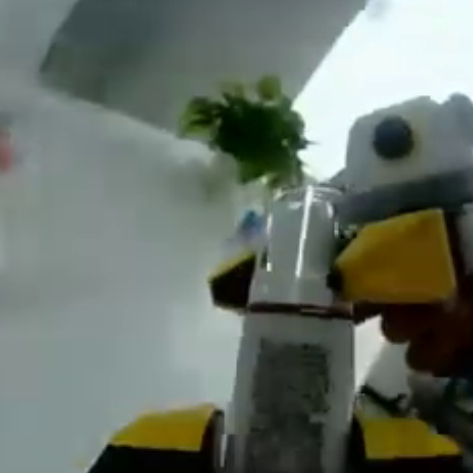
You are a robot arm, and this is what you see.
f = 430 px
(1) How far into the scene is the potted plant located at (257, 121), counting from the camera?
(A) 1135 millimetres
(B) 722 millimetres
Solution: A
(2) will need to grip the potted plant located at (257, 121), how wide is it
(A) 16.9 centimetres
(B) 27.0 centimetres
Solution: B
